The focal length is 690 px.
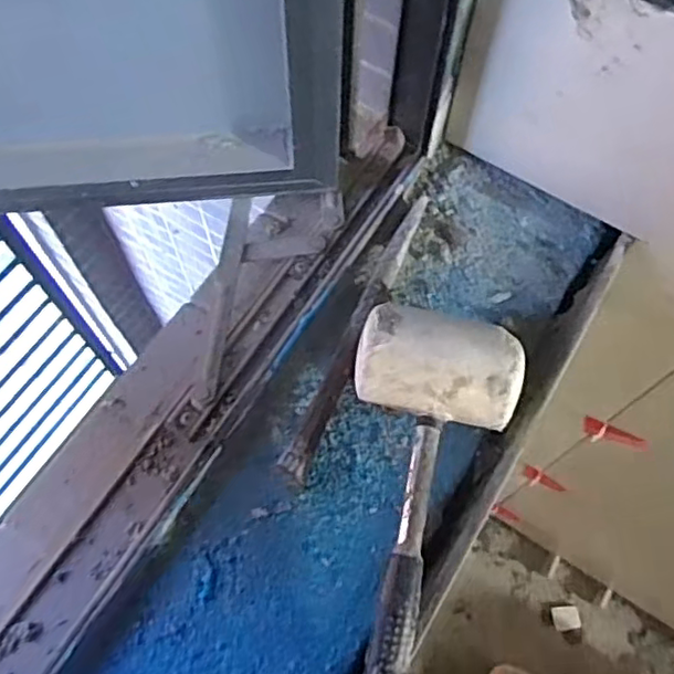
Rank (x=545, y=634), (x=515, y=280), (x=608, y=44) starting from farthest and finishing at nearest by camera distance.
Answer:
(x=545, y=634) > (x=515, y=280) > (x=608, y=44)

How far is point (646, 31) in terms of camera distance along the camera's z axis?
38.6 centimetres

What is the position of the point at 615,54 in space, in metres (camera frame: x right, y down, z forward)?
(0.175, -0.177, 0.409)

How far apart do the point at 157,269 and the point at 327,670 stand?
1.104m

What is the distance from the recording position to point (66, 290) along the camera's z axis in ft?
4.932

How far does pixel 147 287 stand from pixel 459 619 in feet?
3.093

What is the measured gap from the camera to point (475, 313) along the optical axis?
52.4 cm

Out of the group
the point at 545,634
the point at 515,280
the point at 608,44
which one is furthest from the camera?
the point at 545,634

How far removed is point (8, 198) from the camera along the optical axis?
0.520 m

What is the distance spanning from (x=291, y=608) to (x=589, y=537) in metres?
1.142

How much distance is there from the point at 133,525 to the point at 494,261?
324mm

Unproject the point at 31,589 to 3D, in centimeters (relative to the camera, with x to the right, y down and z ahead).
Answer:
(-18.7, 15.3, 44.4)

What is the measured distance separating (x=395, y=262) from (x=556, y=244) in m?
0.137

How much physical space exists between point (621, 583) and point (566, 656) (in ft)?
0.593

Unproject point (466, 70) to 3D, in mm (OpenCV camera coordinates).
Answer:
(97, -199, 489)

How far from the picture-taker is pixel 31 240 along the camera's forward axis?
1.360 metres

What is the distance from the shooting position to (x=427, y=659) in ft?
4.410

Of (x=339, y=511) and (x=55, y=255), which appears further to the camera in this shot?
(x=55, y=255)

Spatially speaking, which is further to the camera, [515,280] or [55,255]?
[55,255]

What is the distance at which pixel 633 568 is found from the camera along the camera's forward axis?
1.403m

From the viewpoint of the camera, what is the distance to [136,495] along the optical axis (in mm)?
471

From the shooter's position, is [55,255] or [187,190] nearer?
[187,190]

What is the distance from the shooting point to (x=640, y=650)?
135.6 cm
